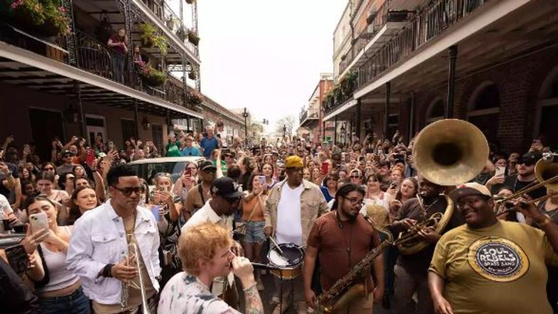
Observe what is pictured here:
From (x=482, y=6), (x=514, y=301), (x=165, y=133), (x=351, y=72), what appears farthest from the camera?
(x=165, y=133)

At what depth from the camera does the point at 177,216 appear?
12.1ft

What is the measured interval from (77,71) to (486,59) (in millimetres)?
10655

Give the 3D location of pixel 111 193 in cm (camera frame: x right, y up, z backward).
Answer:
(-133, -29, -238)

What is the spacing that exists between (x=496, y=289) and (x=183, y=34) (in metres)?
20.4

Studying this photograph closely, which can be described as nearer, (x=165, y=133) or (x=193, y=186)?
(x=193, y=186)

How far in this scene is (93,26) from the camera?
1260cm

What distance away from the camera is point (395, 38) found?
9727 mm

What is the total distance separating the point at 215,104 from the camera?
33.8 meters

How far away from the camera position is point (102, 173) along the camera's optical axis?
555cm

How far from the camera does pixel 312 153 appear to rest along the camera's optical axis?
16.2 meters

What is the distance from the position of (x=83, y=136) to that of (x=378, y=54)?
1010 centimetres

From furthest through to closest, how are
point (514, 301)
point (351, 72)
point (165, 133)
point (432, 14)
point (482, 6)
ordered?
1. point (165, 133)
2. point (351, 72)
3. point (432, 14)
4. point (482, 6)
5. point (514, 301)

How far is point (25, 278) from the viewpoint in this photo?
91.7 inches

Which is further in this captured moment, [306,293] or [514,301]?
[306,293]

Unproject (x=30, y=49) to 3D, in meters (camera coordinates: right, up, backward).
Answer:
(-6.10, 2.63, -7.33)

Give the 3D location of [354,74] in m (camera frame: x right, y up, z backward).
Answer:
(3.99, 4.36, -15.71)

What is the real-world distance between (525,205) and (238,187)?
2.38m

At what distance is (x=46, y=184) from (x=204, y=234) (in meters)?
3.84

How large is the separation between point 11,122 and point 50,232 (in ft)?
26.2

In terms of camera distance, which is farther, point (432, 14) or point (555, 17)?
point (432, 14)

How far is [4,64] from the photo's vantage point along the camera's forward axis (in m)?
6.29

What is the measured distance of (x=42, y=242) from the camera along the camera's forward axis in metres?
2.50
